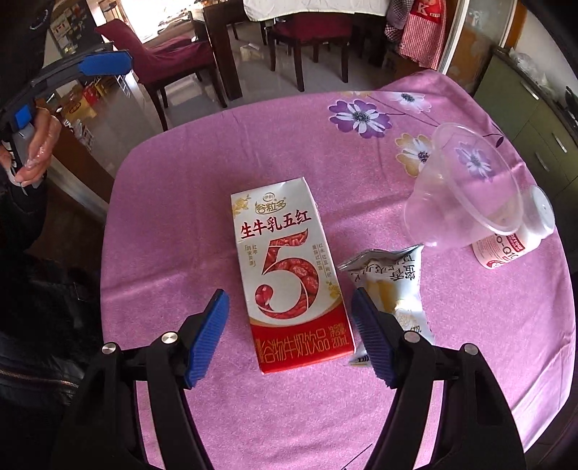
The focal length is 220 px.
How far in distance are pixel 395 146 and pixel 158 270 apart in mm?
255

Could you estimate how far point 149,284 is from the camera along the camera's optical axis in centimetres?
16.0

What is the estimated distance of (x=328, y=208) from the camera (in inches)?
6.89

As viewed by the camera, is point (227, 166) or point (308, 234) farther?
point (227, 166)

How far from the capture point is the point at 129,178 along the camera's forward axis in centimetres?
20.7

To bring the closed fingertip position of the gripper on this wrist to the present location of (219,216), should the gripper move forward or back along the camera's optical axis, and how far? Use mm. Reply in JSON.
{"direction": "forward", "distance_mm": 49}

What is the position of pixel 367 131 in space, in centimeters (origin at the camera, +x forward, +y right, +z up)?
(20.7, 8.5, 11.4)

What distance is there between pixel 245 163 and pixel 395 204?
0.459ft

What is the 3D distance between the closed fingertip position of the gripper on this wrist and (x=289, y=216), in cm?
5.0

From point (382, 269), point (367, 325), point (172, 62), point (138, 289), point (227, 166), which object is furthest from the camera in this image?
point (172, 62)

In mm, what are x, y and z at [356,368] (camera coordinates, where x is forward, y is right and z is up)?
(129, 47, -89)

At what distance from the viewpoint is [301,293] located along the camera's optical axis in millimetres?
117

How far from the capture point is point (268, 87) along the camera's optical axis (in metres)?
1.41

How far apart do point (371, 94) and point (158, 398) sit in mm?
338

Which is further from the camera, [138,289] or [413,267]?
[138,289]

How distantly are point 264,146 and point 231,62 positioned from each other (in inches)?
54.60

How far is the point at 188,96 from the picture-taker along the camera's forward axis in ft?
5.16

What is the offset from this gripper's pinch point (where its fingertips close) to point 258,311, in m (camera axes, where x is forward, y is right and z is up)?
(-0.015, -0.017, -0.003)

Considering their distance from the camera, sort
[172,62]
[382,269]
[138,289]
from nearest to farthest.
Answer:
[382,269], [138,289], [172,62]

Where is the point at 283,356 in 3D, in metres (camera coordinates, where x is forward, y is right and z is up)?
(0.104, -0.002, -0.061)

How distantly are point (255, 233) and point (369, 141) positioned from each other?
0.507ft

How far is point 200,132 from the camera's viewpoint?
221mm

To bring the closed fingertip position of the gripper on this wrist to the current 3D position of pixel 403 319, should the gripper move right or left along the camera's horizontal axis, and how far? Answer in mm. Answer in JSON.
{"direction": "right", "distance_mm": 61}

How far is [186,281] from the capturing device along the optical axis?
0.16m

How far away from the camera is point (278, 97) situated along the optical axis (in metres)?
1.34

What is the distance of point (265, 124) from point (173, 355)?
8.84 inches

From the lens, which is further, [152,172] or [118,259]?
[152,172]
